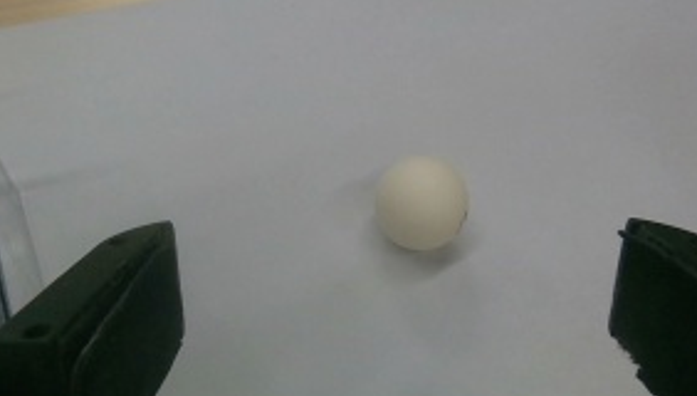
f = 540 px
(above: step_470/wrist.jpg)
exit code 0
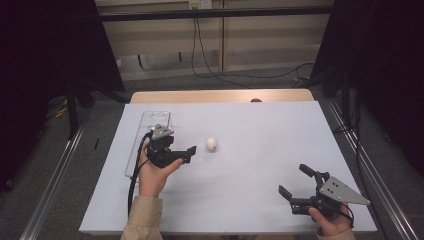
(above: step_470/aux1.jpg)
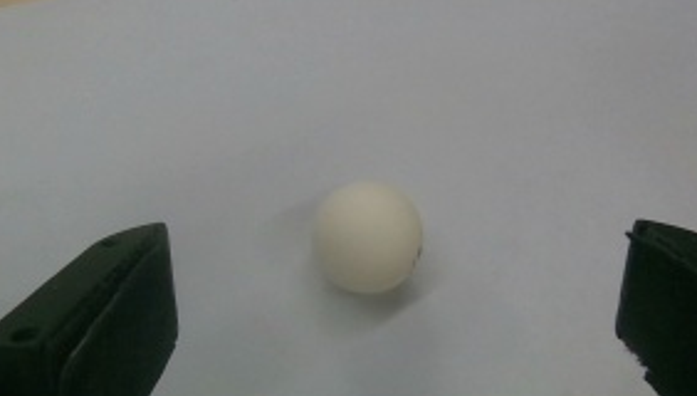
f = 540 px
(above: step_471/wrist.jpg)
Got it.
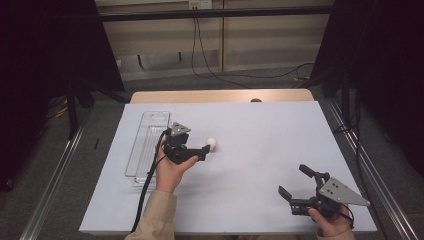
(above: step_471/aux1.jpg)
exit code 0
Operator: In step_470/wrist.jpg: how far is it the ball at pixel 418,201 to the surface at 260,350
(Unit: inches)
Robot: 3.3 inches
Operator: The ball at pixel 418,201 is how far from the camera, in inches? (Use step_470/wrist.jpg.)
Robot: 8.4 inches
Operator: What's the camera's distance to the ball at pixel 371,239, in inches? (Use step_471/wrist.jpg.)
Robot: 7.0 inches
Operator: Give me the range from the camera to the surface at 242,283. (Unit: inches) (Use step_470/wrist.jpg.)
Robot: 8.6 inches
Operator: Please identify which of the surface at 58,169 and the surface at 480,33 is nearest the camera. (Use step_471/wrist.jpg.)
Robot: the surface at 58,169
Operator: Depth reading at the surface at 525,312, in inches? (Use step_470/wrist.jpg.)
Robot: 8.9 inches
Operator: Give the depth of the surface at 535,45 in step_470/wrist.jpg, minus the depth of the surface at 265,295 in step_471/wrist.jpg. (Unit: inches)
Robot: 6.4 inches
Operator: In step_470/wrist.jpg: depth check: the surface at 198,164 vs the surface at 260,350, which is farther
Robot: the surface at 198,164
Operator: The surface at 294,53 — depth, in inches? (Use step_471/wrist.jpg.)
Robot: 11.2 inches
